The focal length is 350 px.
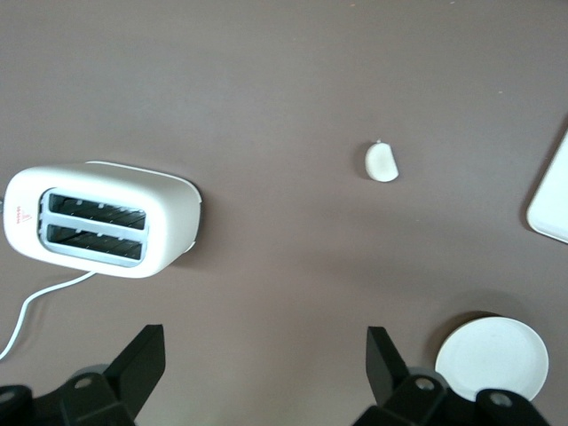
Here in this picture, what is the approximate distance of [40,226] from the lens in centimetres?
46.0

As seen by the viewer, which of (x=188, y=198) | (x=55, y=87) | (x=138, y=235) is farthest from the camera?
(x=55, y=87)

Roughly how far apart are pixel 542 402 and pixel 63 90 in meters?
1.034

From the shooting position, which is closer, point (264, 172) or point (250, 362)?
point (264, 172)

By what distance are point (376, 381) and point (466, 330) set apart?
59.0cm

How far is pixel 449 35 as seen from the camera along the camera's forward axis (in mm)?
544

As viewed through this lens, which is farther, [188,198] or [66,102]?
[66,102]

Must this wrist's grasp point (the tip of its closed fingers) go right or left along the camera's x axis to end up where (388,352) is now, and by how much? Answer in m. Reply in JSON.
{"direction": "right", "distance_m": 0.047}

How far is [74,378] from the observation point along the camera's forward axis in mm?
109

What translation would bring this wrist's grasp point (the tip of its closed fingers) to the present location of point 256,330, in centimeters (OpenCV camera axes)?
(-4.5, 14.9, 47.4)

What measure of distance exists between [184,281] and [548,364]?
67.2 cm

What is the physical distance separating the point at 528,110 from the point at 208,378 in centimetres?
73.9

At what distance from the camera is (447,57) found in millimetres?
550

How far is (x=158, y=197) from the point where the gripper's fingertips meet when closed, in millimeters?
344

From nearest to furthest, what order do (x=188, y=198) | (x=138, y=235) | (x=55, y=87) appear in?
(x=138, y=235)
(x=188, y=198)
(x=55, y=87)

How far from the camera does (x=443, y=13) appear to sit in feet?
1.769

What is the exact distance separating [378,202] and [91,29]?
1.819 ft

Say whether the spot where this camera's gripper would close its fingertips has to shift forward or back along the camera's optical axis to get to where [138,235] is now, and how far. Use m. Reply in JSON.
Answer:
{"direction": "forward", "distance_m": 0.297}

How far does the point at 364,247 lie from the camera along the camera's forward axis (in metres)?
0.607

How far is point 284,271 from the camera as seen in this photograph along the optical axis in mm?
617

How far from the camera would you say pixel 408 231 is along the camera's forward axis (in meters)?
0.600

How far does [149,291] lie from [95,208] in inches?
7.93

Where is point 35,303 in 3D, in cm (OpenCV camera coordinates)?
(-47.2, 16.4, 64.1)

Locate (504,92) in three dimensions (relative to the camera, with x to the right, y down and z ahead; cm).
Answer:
(35.6, -20.3, 55.6)

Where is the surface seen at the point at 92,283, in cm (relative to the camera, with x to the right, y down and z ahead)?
(-35.9, 12.4, 63.2)

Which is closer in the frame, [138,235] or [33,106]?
[138,235]

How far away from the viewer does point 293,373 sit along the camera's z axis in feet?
2.136
